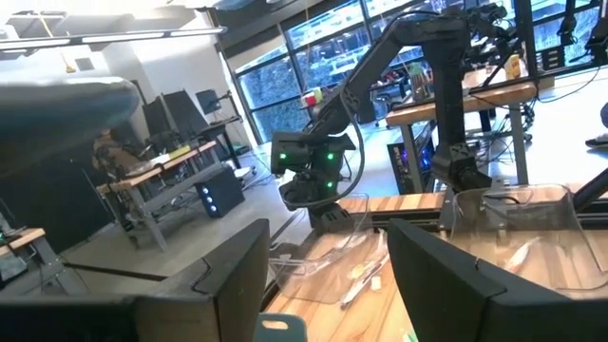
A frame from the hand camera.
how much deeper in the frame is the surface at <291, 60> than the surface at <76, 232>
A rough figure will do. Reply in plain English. About 0.8 m.
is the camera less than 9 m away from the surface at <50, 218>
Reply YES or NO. YES
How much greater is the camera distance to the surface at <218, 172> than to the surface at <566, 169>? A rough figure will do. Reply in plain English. That's about 1.7 m.
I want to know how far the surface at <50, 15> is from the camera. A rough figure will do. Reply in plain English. Roughly 3.7 m from the viewpoint.
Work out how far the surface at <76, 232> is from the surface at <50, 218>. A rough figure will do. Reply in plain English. Somewhere around 0.3 m.
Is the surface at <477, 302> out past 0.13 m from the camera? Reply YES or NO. NO
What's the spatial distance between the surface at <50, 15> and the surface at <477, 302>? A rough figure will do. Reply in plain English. It comes to 5.1 m.
